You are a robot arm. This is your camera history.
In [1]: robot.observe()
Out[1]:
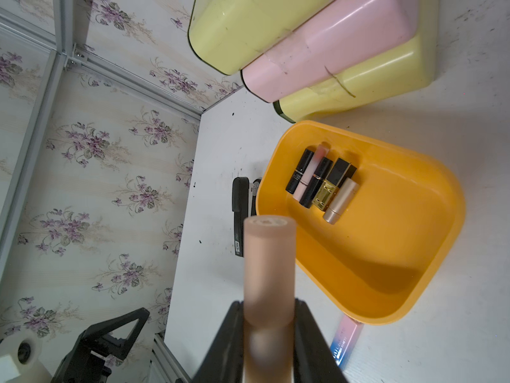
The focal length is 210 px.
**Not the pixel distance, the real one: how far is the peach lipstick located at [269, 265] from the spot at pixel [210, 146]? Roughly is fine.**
approx. 637 mm

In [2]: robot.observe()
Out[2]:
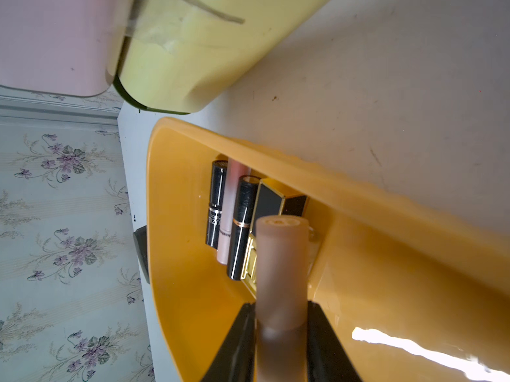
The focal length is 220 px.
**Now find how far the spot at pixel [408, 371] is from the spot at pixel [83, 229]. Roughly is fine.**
approx. 706 mm

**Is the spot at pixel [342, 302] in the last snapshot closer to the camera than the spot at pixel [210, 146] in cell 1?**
yes

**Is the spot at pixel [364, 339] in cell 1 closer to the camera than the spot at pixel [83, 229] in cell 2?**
yes

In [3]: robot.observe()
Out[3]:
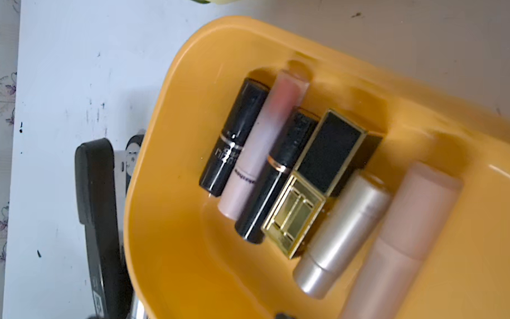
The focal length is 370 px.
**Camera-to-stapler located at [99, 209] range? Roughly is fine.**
approx. 290 mm

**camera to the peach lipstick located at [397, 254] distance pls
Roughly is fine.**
approx. 180 mm

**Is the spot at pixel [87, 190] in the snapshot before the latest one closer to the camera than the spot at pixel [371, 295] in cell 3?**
no

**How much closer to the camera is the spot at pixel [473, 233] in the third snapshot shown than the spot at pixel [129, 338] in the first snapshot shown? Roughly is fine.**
133 mm

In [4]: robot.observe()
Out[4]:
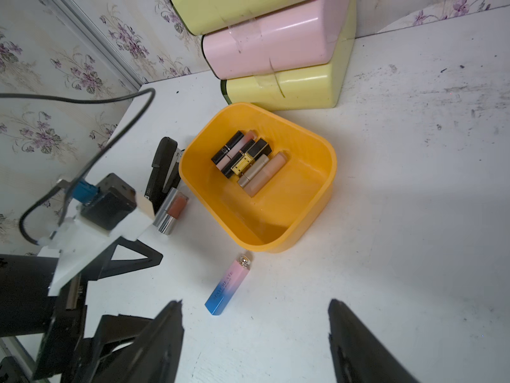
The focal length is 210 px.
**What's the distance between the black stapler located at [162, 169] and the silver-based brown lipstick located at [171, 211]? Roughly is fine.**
approx. 82 mm

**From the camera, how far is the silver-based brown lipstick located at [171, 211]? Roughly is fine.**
approx. 396 mm

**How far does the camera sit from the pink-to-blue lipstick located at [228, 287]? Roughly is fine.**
approx. 289 mm

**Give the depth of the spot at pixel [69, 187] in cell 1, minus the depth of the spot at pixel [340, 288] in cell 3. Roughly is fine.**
393 mm

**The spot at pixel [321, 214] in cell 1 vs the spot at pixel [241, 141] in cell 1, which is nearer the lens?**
the spot at pixel [321, 214] in cell 1

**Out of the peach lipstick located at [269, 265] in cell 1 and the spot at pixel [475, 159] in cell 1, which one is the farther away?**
the spot at pixel [475, 159] in cell 1

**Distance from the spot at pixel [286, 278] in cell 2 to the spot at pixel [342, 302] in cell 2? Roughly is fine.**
approx. 70 mm

